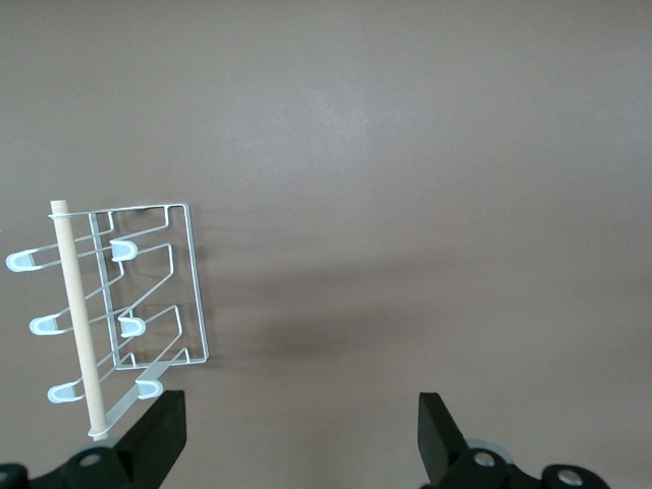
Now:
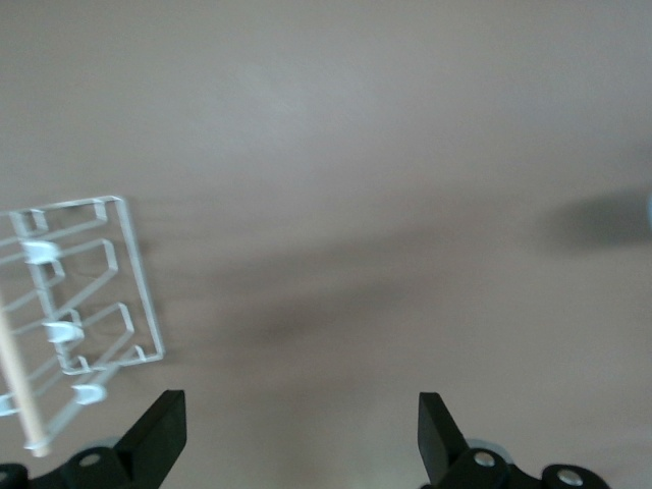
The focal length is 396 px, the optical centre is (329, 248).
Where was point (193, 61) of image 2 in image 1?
[267, 85]
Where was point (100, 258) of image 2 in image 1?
[159, 261]
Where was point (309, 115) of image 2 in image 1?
[370, 142]
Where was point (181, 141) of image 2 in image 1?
[248, 157]
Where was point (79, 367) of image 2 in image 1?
[129, 363]
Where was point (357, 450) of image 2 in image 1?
[385, 475]
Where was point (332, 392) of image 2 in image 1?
[367, 413]
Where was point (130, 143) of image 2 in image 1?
[201, 155]
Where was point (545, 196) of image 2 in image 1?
[595, 236]
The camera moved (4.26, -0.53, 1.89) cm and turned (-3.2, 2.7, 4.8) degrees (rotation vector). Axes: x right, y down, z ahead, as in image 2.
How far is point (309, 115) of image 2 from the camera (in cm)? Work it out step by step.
Match in image 1: (370, 142)
Lens distortion: small
With the camera's turn undone = (370, 142) rotated by (3.2, -2.7, -4.8) degrees = (342, 116)
Disparity in x = 342 - 309 = 33 px
Pixels from centre = 342 - 329 = 13 px
Depth = (focal length × move right - pixels from centre × move ahead) / disparity = (396 × 4.26 - 13 × 1.89) / 33 = (1686.96 - 24.57) / 33 = 1662.39 / 33 = 50.4 cm
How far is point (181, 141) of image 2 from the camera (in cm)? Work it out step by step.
Match in image 1: (248, 157)
Lens distortion: small
With the camera's turn undone = (248, 157) rotated by (3.2, -2.7, -4.8) degrees = (219, 140)
Disparity in x = 219 - 181 = 38 px
Pixels from centre = 219 - 329 = -110 px
Depth = (focal length × move right - pixels from centre × move ahead) / disparity = (396 × 4.26 - (-110) × 1.89) / 38 = (1686.96 - (-207.9)) / 38 = 1894.86 / 38 = 49.9 cm
